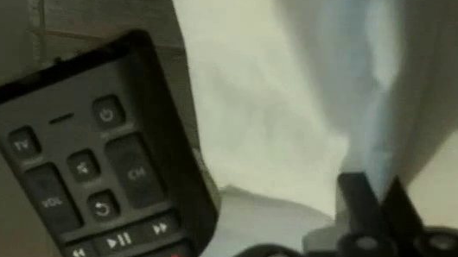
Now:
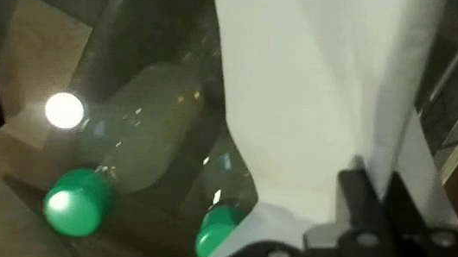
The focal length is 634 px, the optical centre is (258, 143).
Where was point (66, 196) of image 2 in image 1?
out of view
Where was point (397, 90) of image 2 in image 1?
moved
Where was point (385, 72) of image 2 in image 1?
moved
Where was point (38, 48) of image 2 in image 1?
out of view
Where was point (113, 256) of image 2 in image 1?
out of view
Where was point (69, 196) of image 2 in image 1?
out of view
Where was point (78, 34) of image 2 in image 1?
out of view
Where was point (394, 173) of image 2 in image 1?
on the gripper
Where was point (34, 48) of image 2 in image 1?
out of view
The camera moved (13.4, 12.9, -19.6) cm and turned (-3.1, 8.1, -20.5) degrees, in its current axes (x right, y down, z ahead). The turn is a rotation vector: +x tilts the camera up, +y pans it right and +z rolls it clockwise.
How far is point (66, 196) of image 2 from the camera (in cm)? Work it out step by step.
In image 1: out of view, so can't triangulate
Depth by eye: about 27.8 cm
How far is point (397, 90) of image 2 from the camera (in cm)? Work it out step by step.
In image 1: it moved, so can't triangulate
Depth by eye: about 15.8 cm
